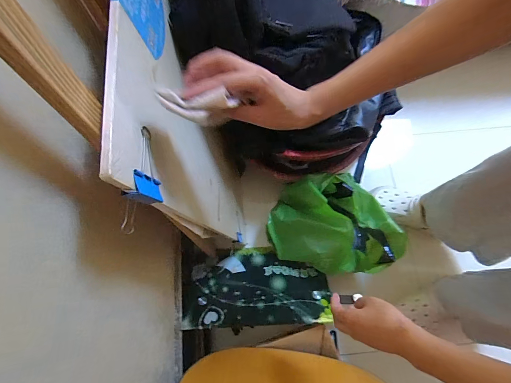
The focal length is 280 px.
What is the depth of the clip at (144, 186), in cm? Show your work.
Endpoints: (144, 126), (126, 233)
True span ≈ 11.8 cm
Span in the image = √((144 − 126)² + (233 − 126)²) = 109 px
Distance = focal length × true span / span in the image = 280 × 11.8 / 109 = 30.3 cm
